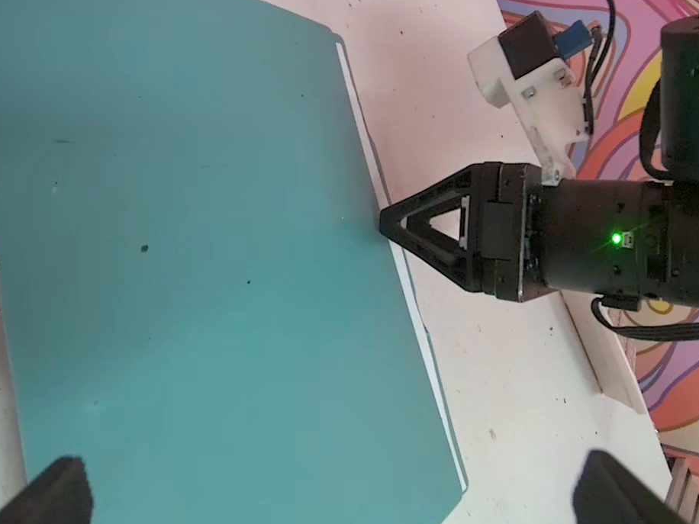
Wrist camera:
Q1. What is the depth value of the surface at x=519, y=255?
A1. 0.264 m

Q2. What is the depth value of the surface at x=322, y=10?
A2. 0.363 m

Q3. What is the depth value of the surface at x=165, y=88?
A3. 0.251 m

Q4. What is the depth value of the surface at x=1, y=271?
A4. 0.185 m

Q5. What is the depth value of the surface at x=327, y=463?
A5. 0.277 m

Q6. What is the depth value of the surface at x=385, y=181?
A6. 0.370 m

